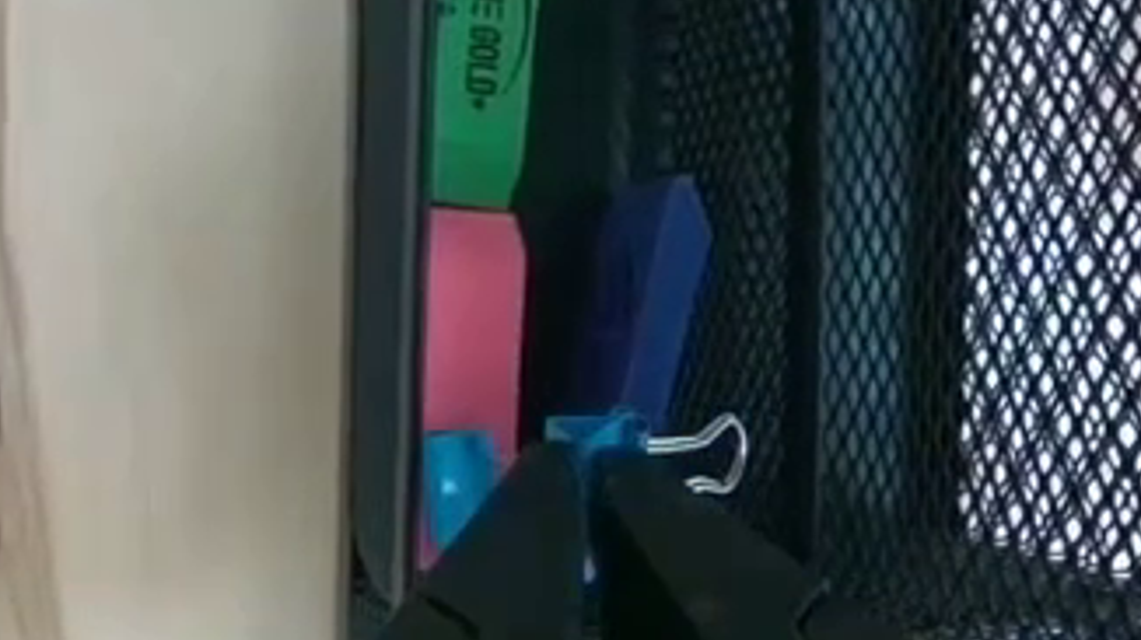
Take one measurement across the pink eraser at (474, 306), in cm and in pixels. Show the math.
Actual span ≈ 3.0 cm
Opposite edges: (468, 430), (479, 213)
Span in pixels = sqrt((479 - 468)^2 + (430 - 213)^2) = 217 px
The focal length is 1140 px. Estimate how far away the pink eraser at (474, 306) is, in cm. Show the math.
Depth = focal length * actual span / span in pixels = 1140 * 3.0 / 217 = 15.8 cm
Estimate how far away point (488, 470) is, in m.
0.156
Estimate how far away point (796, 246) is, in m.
0.153
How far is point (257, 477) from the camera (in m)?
0.157
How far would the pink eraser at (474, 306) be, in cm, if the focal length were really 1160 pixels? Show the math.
Depth = focal length * actual span / span in pixels = 1160 * 3.0 / 217 = 16.0 cm
